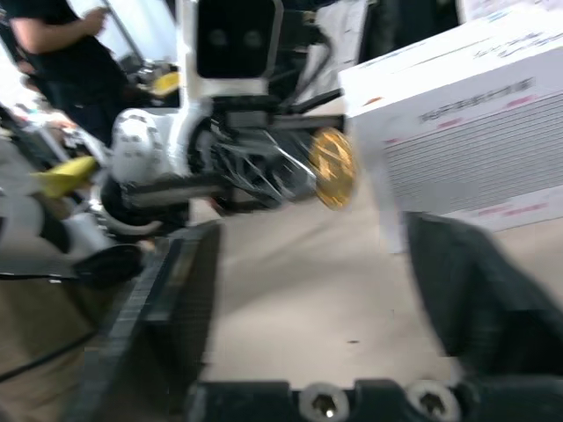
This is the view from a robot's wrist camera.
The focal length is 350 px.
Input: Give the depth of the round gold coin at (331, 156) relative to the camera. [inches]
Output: around 4 inches
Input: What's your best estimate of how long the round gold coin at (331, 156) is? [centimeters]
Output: around 2 centimeters
